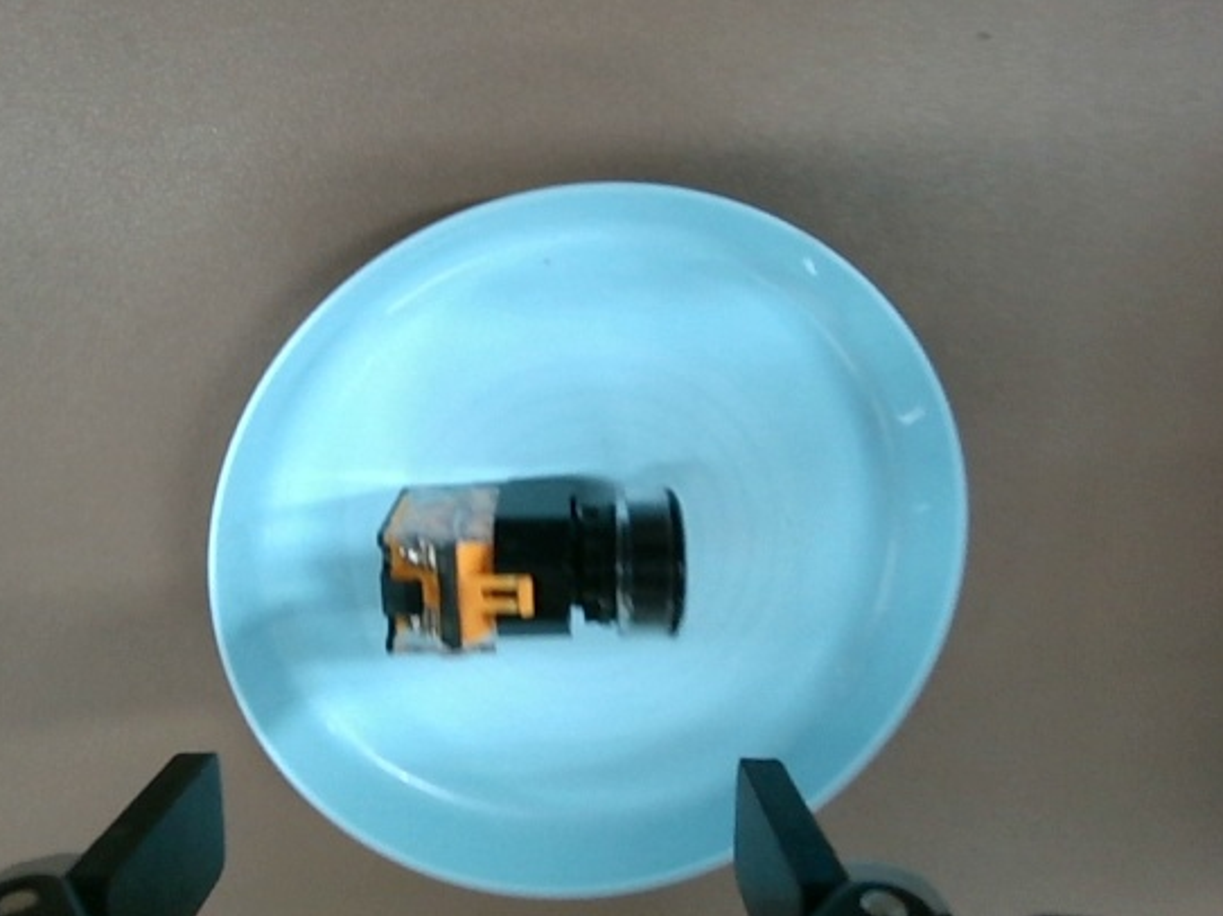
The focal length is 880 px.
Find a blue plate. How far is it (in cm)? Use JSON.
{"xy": [820, 353], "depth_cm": 21.1}
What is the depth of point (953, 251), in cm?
21.9
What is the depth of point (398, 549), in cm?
18.9
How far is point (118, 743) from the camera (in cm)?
22.7
